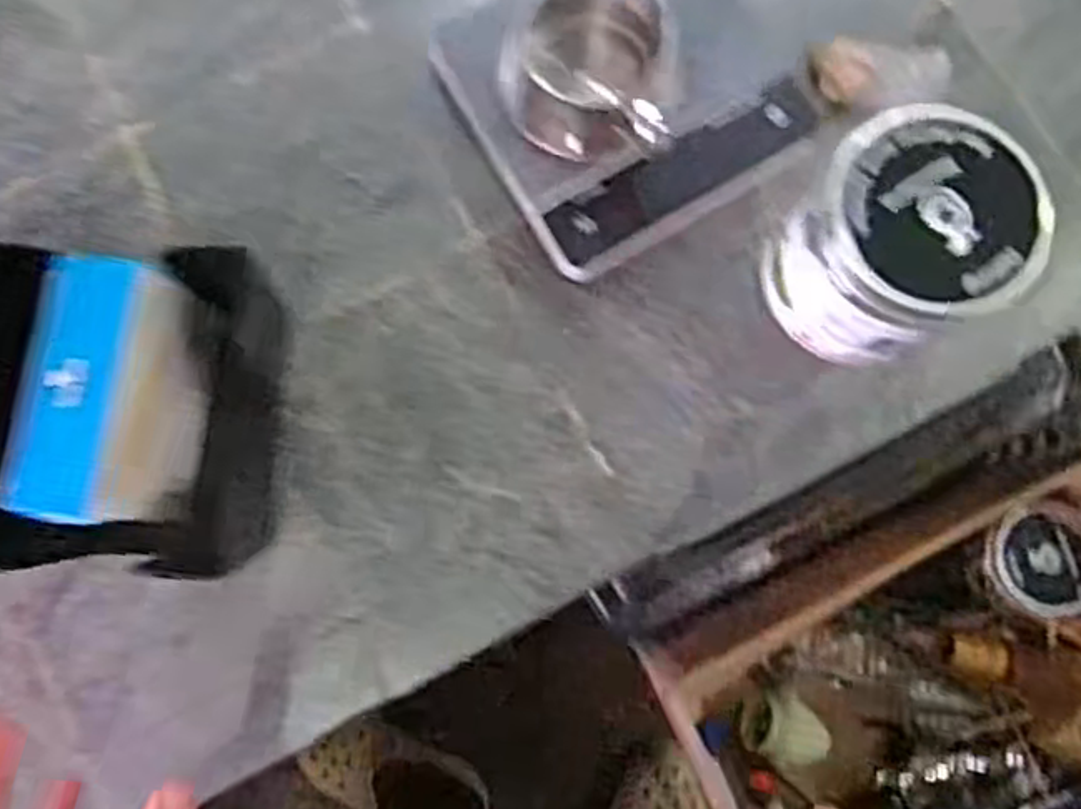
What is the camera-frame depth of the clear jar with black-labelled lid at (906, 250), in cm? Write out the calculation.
Edge pixels: (766, 241), (1053, 241)
True size across the line of sight: about 13.3 cm
Size in the image = 1053 - 766 = 287 px
Focal length: about 1030 px
Depth = focal length * true size / size in the image = 1030 * 13.3 / 287 = 47.7 cm
